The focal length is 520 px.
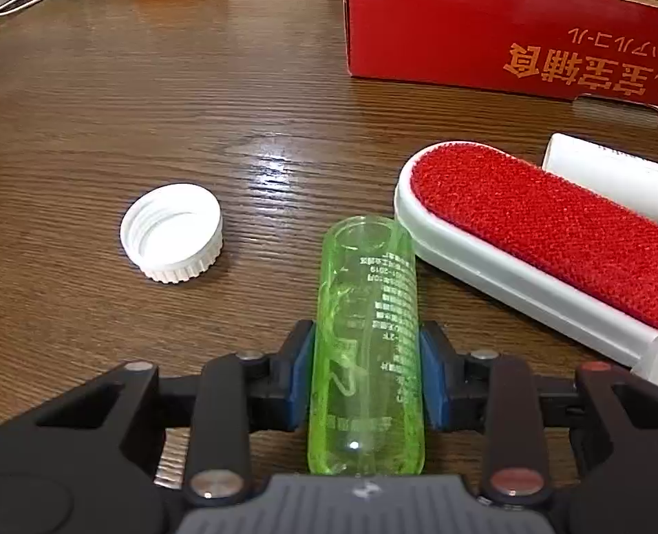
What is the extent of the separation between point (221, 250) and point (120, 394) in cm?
12.1

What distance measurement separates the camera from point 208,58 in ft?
0.98

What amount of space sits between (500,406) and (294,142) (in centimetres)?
18.6

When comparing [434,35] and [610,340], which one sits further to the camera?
[434,35]

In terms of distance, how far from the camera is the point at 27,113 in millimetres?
276

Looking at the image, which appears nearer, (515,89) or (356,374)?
(356,374)

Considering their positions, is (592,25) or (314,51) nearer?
(592,25)

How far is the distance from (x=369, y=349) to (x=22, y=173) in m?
0.22

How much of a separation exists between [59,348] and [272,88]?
0.584 ft

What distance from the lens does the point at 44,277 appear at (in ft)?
0.65

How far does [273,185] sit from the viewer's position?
22.6cm

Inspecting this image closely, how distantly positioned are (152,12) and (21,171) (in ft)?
0.62

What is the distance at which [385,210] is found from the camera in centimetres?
21.3

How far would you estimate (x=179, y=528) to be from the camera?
2.14 inches

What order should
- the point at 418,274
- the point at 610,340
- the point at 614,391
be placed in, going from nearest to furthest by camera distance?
1. the point at 614,391
2. the point at 610,340
3. the point at 418,274

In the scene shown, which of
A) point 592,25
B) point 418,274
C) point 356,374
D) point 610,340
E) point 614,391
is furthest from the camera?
point 592,25

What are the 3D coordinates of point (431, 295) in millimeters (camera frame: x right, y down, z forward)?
(37, 11, 186)

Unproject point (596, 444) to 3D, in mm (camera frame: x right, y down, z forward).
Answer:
(44, 31, 75)

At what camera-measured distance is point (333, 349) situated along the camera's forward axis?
0.13 metres

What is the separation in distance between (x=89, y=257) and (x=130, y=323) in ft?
0.14

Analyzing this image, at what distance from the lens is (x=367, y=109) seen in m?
0.26

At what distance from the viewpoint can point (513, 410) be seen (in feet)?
0.27

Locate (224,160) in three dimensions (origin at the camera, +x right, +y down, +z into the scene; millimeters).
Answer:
(-50, -49, 237)
